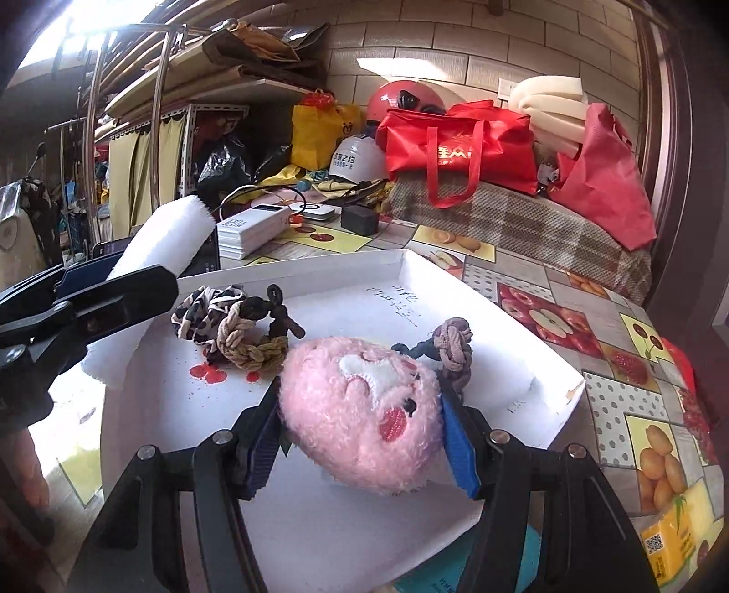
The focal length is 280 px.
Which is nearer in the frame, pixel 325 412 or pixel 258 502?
pixel 325 412

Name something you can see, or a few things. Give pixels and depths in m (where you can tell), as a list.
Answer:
- pink plush toy (365, 411): 0.089 m
- knotted rope tie (451, 347)
- tray (501, 347): 0.226 m
- yellow carton (670, 534)

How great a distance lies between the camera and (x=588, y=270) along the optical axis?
1.613ft

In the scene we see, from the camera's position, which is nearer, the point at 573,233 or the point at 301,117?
the point at 573,233

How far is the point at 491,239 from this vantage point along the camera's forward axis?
0.613m

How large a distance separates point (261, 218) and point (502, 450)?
41.0 centimetres

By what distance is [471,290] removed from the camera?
0.252m

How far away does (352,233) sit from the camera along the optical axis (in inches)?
19.24

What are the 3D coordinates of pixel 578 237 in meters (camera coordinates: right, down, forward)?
(0.500, -0.166, 0.489)

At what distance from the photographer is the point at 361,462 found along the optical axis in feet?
0.270

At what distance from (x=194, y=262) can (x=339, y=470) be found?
26.2cm

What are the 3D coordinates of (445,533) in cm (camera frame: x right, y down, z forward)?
(4.5, 11.9, 10.9)

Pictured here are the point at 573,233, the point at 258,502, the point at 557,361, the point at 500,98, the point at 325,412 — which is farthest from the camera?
the point at 500,98

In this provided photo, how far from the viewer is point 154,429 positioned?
0.132 metres

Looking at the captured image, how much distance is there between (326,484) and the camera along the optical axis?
13.1 centimetres

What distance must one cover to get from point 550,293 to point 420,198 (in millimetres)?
399

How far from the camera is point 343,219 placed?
500mm

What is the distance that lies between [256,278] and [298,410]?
19.0 centimetres
